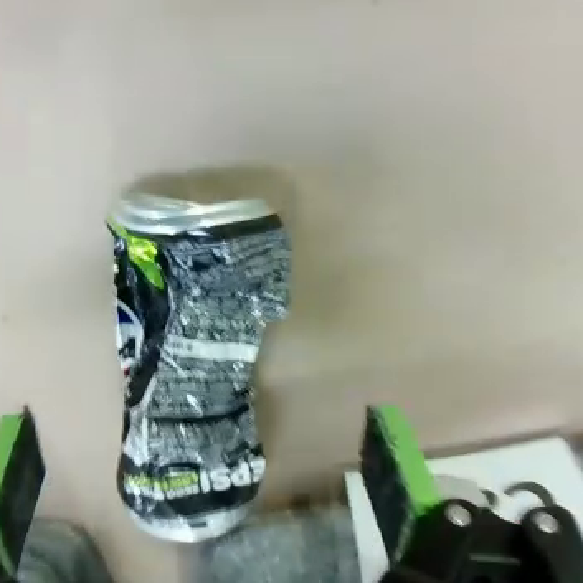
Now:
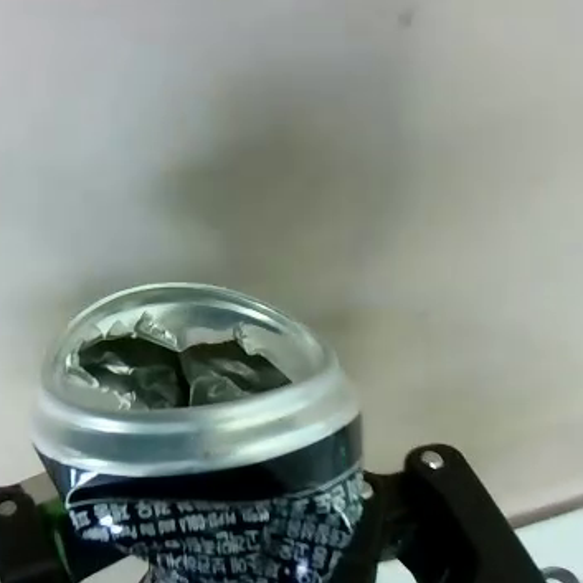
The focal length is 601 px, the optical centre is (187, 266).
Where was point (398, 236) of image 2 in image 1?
[380, 157]
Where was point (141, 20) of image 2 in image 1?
out of view
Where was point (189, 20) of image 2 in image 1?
out of view
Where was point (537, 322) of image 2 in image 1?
[501, 243]
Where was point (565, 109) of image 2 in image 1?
[515, 65]
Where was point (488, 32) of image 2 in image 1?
[450, 2]
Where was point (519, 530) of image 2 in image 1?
[496, 453]
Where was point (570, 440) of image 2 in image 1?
[540, 364]
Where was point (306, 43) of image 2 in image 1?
[311, 5]
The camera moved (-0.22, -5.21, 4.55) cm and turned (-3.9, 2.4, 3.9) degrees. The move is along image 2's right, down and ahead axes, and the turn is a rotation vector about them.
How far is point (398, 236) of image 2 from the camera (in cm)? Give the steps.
Same point in image 1: (380, 157)
Lens distortion: too large to triangulate
Depth ≈ 17.0 cm
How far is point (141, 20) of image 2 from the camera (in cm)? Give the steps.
Same point in image 1: out of view, so can't triangulate
Depth ≈ 15.0 cm
